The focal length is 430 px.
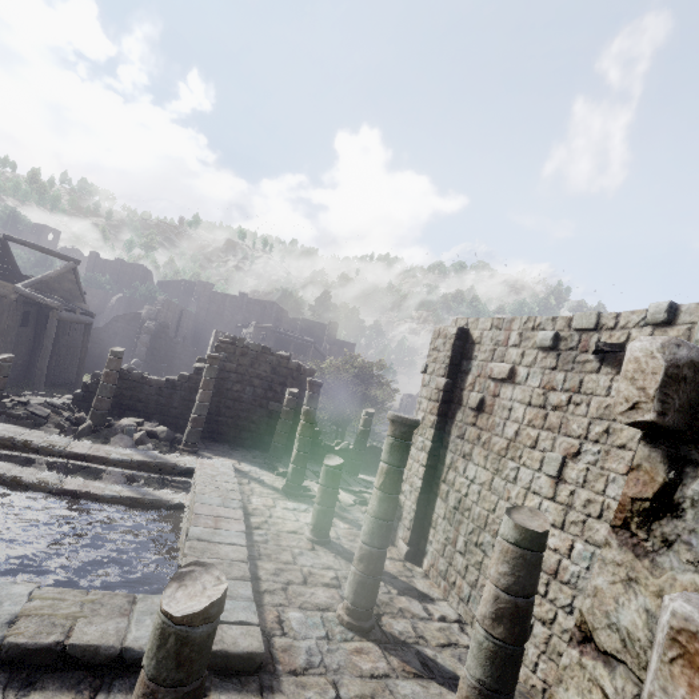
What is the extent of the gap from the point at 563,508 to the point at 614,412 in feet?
23.3

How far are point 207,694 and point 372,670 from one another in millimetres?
2674

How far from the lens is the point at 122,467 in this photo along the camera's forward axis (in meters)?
13.0

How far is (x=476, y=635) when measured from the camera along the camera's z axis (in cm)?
482

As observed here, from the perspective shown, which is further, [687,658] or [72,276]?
[72,276]

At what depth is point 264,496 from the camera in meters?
13.5

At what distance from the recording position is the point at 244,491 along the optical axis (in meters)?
13.5

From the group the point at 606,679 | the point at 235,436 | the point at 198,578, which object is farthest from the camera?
the point at 235,436

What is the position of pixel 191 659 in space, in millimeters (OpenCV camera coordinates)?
(-1342, 2636, 3558)

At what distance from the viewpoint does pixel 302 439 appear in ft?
47.5

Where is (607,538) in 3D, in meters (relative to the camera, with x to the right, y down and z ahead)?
(1.05, 0.78, 1.76)

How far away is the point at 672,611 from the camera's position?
4.03ft

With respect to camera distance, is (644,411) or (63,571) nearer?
(644,411)

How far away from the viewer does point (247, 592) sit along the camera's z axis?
24.0 ft

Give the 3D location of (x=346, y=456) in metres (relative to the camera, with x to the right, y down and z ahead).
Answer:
(-0.19, 5.52, 21.65)

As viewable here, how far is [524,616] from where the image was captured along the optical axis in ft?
15.2

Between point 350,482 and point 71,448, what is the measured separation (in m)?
9.88

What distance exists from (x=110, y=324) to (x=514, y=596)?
42772 millimetres

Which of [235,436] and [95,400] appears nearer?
[95,400]

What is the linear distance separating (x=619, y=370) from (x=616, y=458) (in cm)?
152

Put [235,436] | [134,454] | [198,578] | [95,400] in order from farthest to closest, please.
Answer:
[235,436] > [95,400] > [134,454] > [198,578]

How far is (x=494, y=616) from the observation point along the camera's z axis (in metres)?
4.70

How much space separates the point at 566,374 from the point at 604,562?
7.60 m
